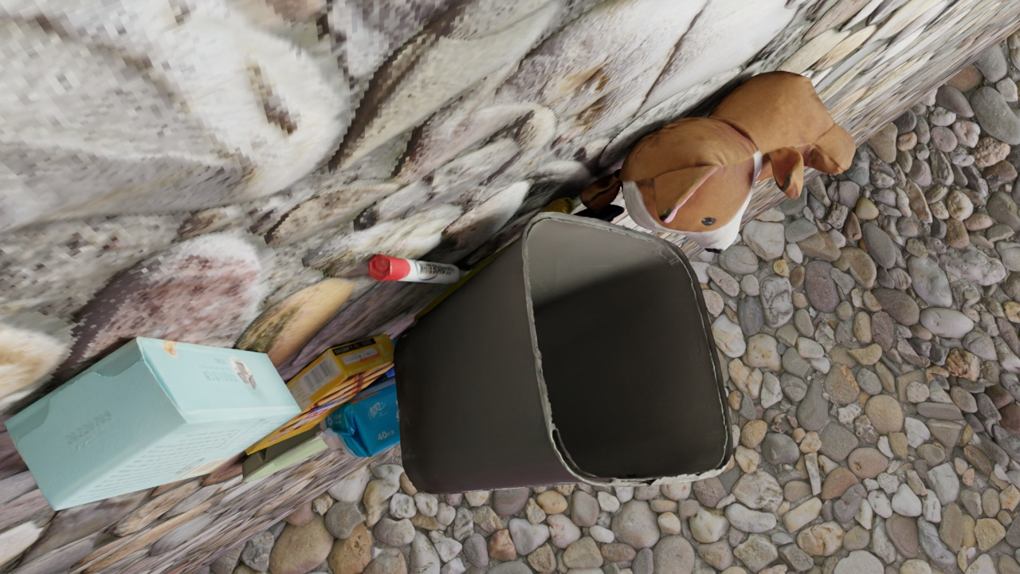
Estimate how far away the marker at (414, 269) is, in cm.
51.8
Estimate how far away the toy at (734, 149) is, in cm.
59.5
